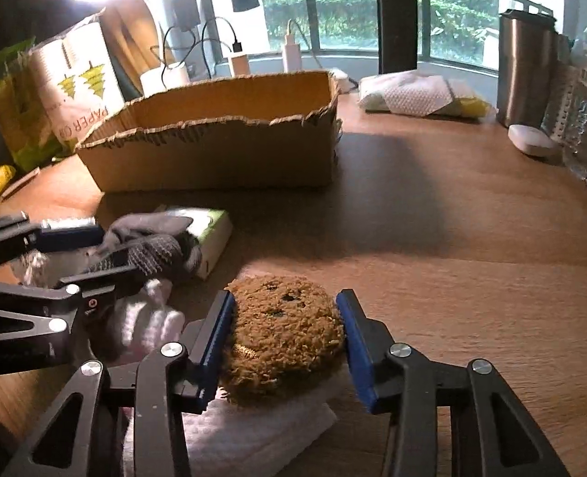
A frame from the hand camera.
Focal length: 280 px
Who's farther from the camera here, pixel (350,430) or pixel (456,39)?
pixel (456,39)
Depth check: is pixel (454,281) in front of pixel (132,164) from the camera's point of view?
yep
Depth-wise, pixel (437,80) or pixel (191,373): which comes first?
pixel (191,373)
Quick one: depth of pixel (423,235) (centimeters)?
18.2
